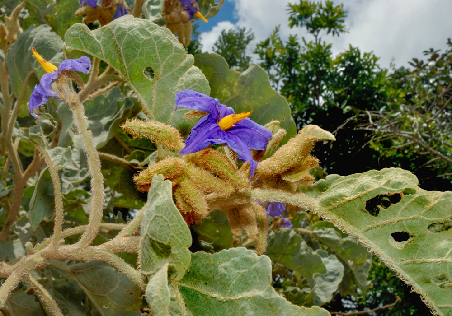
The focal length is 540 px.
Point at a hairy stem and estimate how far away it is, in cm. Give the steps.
Position in the image: (91, 165)
Edge pixels: (66, 83), (95, 237)
Apparent size = sqrt((95 - 66)^2 + (237 - 83)^2) = 157 px
Physical size ≈ 6.0 cm
Distance from the camera = focal length * physical size / apparent size = 540 * 6.0 / 157 = 20.6 cm
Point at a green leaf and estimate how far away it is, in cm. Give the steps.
Position in the image: (142, 57)
Edge pixels: (74, 25), (207, 94)
Apparent size = sqrt((207 - 74)^2 + (94 - 25)^2) = 150 px
Physical size ≈ 6.5 cm
Distance from the camera = focal length * physical size / apparent size = 540 * 6.5 / 150 = 23.4 cm
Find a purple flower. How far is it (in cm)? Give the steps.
Position in the image: (222, 127)
Edge pixels: (176, 102), (263, 149)
Apparent size = sqrt((263 - 176)^2 + (149 - 102)^2) = 99 px
Physical size ≈ 4.0 cm
Distance from the camera = focal length * physical size / apparent size = 540 * 4.0 / 99 = 21.8 cm
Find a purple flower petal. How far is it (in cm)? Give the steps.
Position in the image: (199, 103)
Edge pixels: (176, 96), (225, 110)
Apparent size = sqrt((225 - 176)^2 + (110 - 96)^2) = 51 px
Physical size ≈ 2.1 cm
Distance from the camera = focal length * physical size / apparent size = 540 * 2.1 / 51 = 22.2 cm
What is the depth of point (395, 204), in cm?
20.4
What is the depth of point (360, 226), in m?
0.205
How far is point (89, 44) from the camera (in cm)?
23.1
